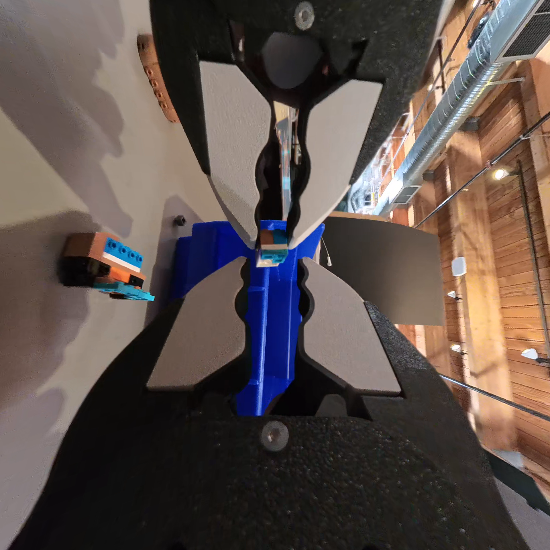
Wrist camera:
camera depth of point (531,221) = 261.5 cm
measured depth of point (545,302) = 243.8 cm
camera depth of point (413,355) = 7.3 cm
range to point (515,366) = 276.6 cm
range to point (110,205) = 16.2 cm
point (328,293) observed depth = 9.9 cm
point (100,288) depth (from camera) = 12.9 cm
